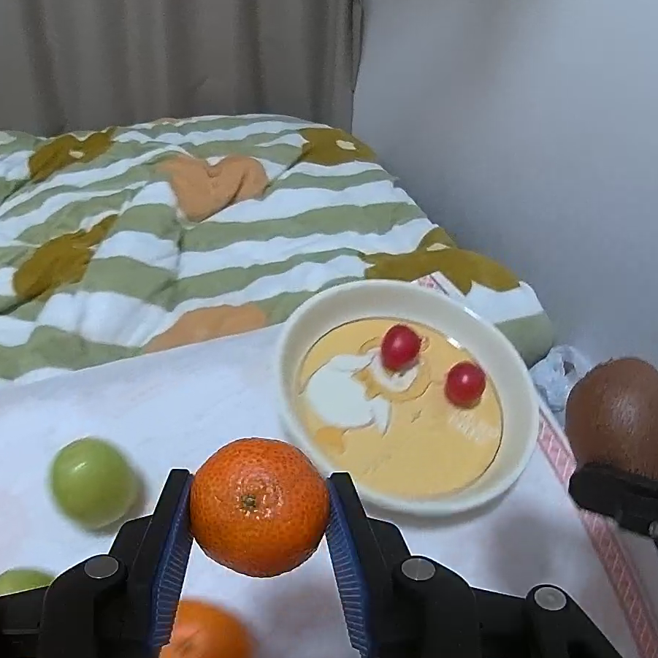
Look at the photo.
Along the camera's viewing axis, the cream plate is 28.1cm out.
Along the camera's viewing axis, the kiwi is 11.4cm out.
Along the camera's viewing axis, the orange mandarin is 9.7cm out.
Along the camera's viewing axis, the striped flowered quilt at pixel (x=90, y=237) is 71.3cm out.
The width across the orange mandarin works out to 3.3cm.
The striped flowered quilt and the cream plate at pixel (x=521, y=434) sit about 70.1cm from each other.
